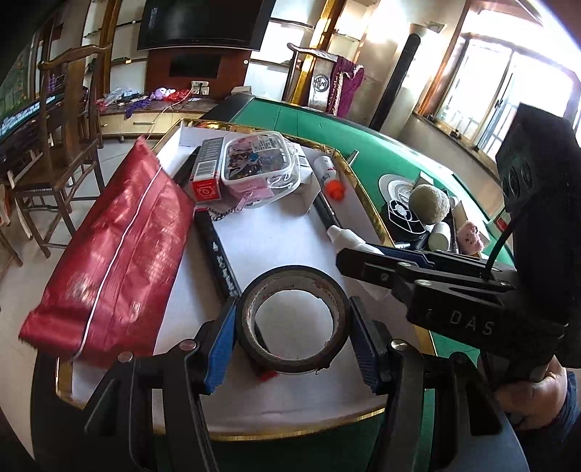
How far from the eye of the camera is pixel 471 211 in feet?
1.149

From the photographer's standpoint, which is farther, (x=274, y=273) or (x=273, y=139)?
(x=273, y=139)

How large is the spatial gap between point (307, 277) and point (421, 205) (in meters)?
0.260

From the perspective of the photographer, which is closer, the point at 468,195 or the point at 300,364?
the point at 300,364

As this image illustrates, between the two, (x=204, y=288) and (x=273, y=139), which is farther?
(x=273, y=139)

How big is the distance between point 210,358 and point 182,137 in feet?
0.905

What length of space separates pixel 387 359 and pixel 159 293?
118mm

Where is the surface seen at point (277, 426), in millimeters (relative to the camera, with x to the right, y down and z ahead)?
(-8, 108, 101)

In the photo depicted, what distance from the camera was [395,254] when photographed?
0.143m

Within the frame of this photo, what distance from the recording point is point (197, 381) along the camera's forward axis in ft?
0.201

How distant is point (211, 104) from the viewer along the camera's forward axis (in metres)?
1.574

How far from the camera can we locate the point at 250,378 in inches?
4.64

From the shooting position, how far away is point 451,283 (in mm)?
85

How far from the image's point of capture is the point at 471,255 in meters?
0.289

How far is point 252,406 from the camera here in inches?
4.17

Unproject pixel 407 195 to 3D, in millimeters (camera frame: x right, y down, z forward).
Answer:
(215, -93, 367)

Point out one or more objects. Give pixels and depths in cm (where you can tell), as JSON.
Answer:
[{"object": "bottle", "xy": [345, 236], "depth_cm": 15.3}, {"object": "clear pouch", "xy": [258, 163]}, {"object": "red foil pouch", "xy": [116, 254], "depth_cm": 8.8}, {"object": "black tape roll", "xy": [251, 341], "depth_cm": 9.6}]

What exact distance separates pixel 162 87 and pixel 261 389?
2429 millimetres
